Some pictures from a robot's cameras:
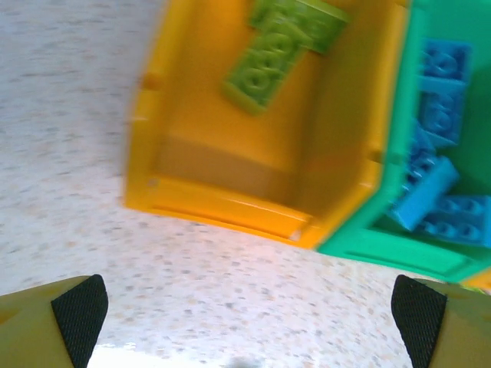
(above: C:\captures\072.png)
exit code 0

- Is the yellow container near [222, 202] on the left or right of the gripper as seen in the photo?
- Hmm, left.
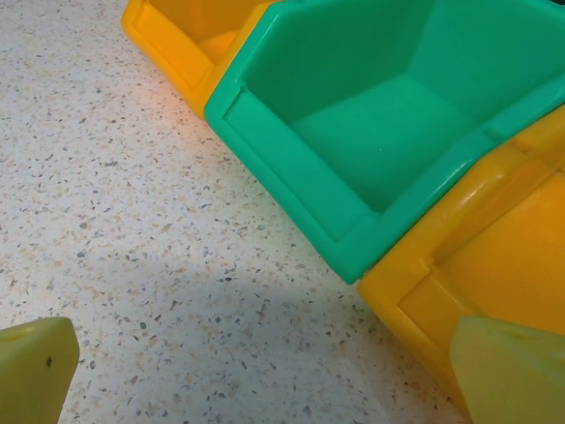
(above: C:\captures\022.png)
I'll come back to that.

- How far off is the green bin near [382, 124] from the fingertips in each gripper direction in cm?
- Travel 8.1 cm to the right, 0.4 cm up and 17.7 cm forward.
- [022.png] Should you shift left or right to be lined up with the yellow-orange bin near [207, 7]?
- Going by the photo, left.
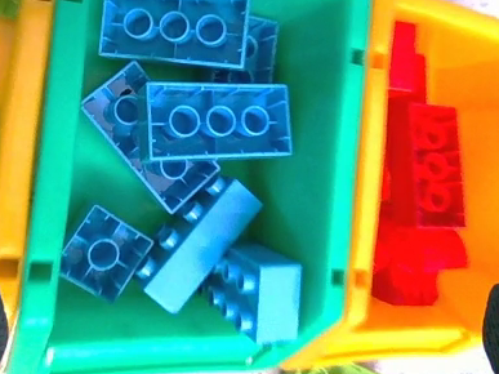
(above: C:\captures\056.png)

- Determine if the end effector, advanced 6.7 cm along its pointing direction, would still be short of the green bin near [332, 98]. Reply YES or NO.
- YES
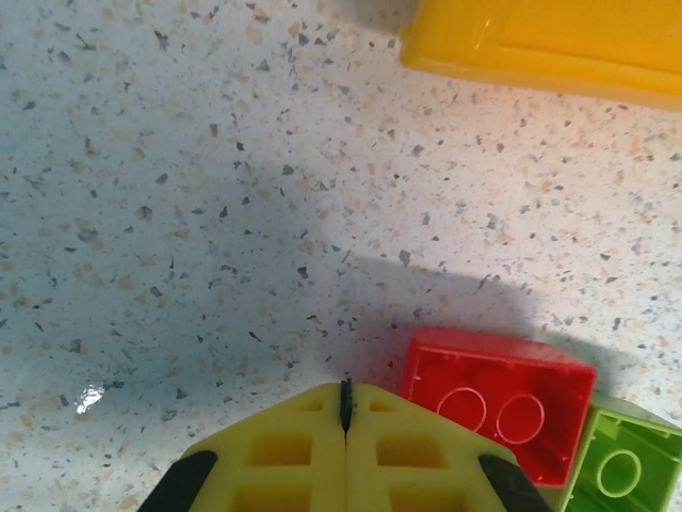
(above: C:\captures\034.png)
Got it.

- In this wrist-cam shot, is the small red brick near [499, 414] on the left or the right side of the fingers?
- Going by the photo, right.
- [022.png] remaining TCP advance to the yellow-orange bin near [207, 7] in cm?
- About 25.3 cm, forward only.
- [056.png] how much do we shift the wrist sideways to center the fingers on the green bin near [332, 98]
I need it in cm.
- Best guess: 3.5 cm to the right.
